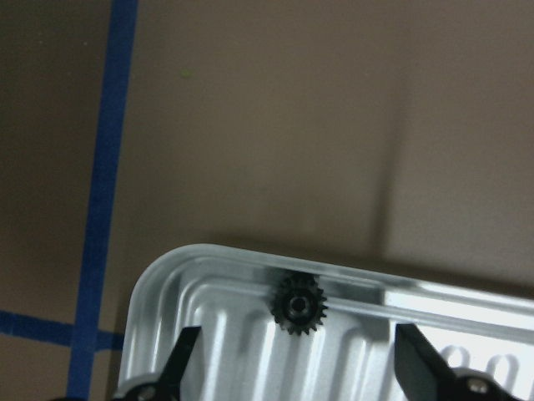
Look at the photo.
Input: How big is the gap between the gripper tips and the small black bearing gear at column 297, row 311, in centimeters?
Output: 2.0 centimeters
